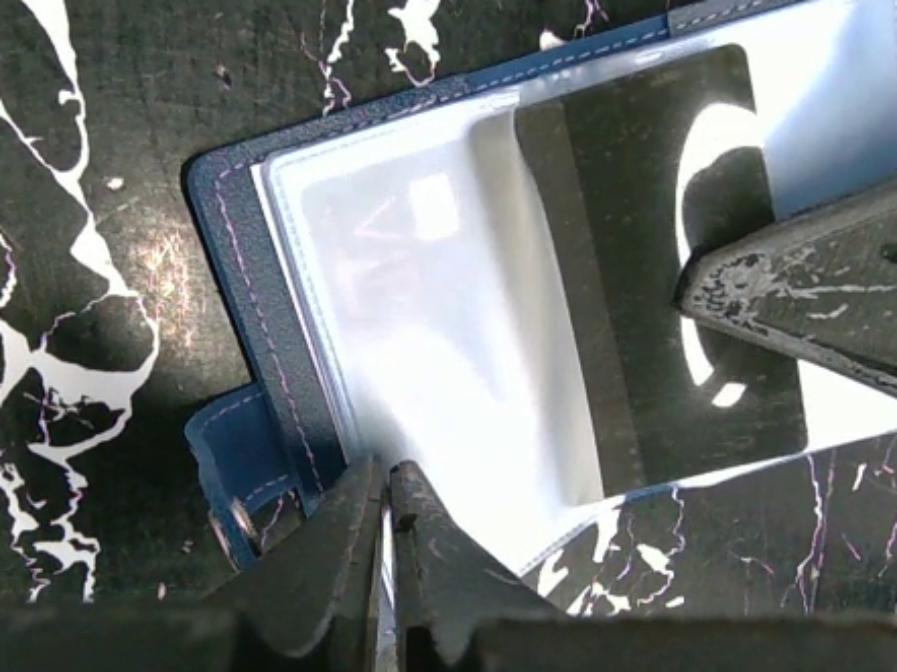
Direction to move the gripper sideways, toward the black VIP credit card: right.
Sliding the card holder seen at (406, 327) over to the black VIP credit card would move it in the image in this vertical direction: up.
If the card holder seen at (406, 327) were picked up and set down at the black VIP credit card, it would have traveled across the image to the right.
